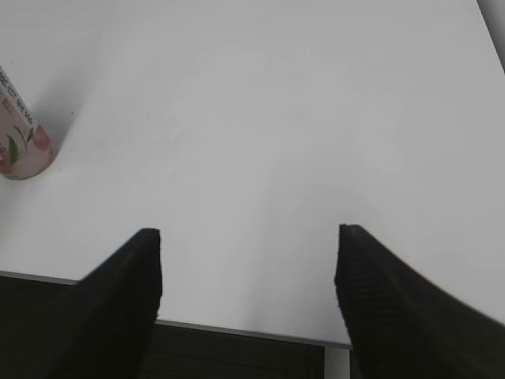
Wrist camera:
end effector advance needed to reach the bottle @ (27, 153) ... 0.28 m
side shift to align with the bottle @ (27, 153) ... 0.22 m to the left
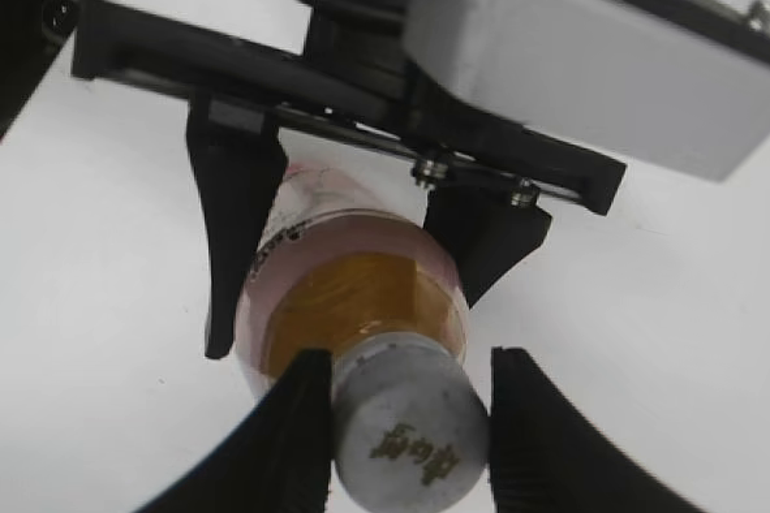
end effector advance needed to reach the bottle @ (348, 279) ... 0.03 m
